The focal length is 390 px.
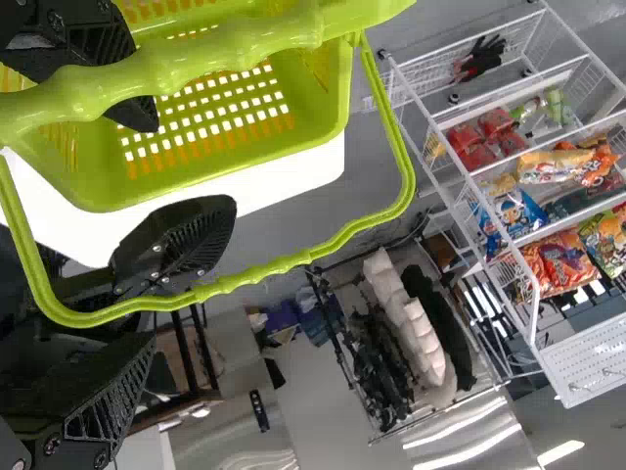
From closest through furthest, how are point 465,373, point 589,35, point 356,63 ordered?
point 356,63
point 589,35
point 465,373

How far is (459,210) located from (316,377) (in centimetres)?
373.3

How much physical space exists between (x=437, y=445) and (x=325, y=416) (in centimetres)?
163.4

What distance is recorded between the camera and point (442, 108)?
206.7 cm

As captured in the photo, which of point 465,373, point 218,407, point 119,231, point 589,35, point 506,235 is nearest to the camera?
point 119,231

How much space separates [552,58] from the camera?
2055mm

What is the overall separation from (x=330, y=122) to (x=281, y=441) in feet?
11.870

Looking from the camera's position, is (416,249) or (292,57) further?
(416,249)

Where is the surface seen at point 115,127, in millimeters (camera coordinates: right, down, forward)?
(-198, -104, 385)

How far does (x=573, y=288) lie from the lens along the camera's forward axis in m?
1.407

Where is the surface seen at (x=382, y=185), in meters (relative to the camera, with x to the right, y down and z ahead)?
(0.500, -0.324, 2.722)

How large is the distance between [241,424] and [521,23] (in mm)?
3570

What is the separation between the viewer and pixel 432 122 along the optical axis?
4.663ft

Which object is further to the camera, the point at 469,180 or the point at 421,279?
the point at 421,279

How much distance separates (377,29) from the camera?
148.0 cm

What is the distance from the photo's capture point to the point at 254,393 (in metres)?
3.534

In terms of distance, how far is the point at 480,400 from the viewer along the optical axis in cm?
330.1

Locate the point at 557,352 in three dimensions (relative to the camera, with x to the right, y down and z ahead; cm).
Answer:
(85.6, 42.2, 133.1)

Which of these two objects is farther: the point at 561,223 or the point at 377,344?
the point at 377,344

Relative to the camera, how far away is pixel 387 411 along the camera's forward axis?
2.897m

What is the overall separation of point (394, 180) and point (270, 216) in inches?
36.19

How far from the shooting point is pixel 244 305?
3840mm

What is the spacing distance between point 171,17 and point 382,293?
3026 millimetres
